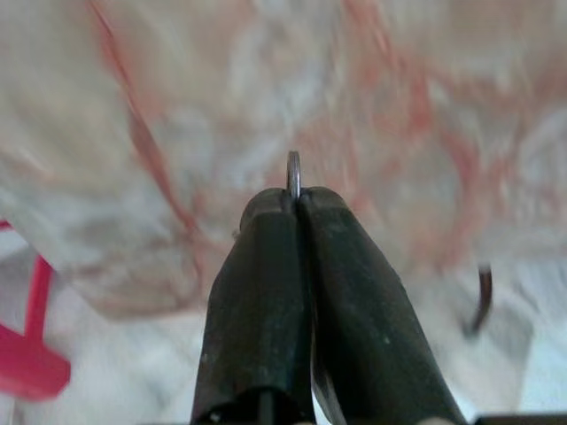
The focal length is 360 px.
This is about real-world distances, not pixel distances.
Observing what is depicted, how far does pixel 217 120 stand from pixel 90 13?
10.1 centimetres

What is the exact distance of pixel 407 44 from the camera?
0.820ft

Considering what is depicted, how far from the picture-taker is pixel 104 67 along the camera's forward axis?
0.734 ft

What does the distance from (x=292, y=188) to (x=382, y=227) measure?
34.4 centimetres

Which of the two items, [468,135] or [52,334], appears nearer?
[468,135]

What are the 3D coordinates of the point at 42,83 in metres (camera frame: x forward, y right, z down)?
(0.224, -0.152, -0.080)

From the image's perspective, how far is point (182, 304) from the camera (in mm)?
491

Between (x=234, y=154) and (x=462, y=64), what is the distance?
19.1 centimetres

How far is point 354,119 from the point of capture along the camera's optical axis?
29.3 centimetres

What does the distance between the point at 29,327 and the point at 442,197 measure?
2.476ft

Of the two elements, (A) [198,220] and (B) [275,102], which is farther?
(A) [198,220]

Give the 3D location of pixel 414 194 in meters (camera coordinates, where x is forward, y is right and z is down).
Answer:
(0.388, 0.142, -0.017)

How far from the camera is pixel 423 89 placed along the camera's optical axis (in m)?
0.28

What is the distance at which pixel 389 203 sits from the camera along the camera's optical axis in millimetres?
393

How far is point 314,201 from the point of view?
84mm

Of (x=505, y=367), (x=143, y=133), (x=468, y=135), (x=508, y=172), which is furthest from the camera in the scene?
(x=505, y=367)

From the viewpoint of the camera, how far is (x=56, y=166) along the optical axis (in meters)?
0.28
